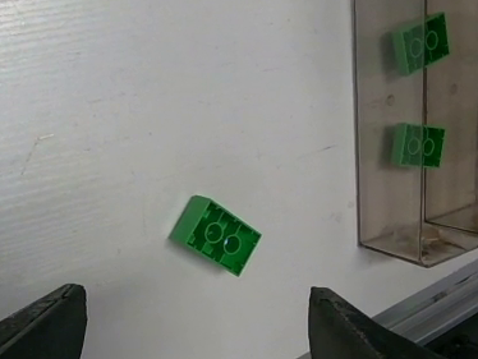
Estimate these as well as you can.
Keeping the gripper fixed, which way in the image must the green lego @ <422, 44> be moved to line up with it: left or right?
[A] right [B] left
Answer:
[B]
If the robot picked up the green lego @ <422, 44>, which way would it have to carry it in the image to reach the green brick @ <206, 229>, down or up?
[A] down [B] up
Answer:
[A]
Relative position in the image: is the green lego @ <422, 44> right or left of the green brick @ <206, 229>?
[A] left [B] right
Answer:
[B]
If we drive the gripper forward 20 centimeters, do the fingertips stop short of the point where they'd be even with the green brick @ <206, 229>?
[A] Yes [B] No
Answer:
[B]
